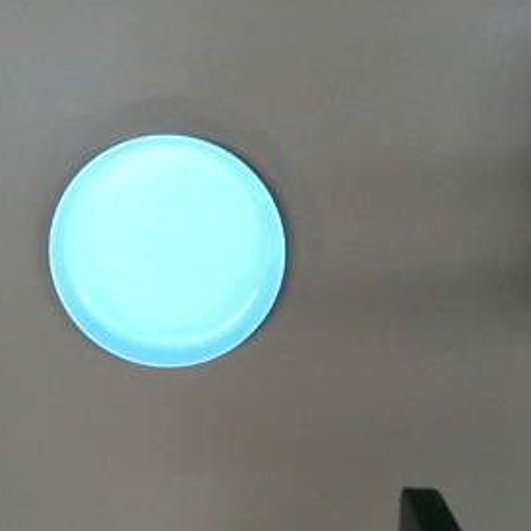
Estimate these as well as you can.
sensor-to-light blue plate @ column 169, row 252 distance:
61 cm
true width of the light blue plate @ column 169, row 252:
19 cm
